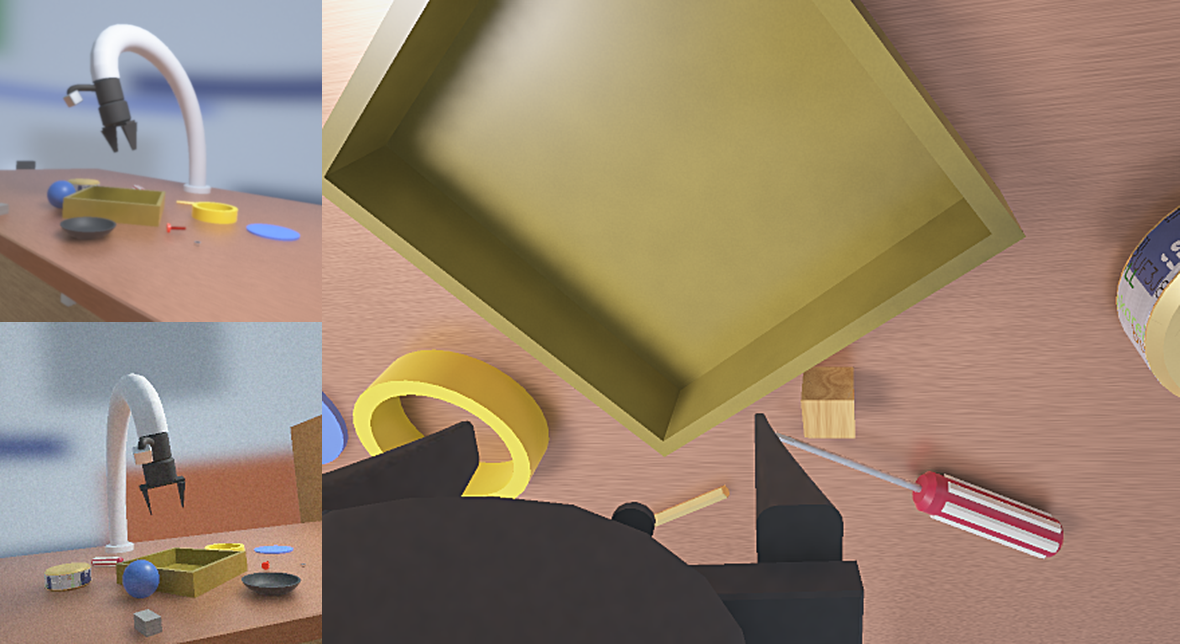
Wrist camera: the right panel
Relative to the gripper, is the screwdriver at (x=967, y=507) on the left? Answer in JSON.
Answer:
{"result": false}
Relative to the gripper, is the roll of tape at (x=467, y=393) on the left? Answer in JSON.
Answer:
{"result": true}
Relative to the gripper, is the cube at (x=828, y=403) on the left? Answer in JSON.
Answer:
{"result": false}
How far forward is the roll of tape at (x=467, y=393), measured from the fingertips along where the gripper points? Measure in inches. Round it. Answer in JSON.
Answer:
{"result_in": 6}
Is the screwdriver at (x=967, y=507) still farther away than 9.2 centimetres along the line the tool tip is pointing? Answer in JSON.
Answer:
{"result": true}
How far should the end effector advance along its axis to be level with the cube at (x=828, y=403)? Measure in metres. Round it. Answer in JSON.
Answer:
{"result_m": 0.11}
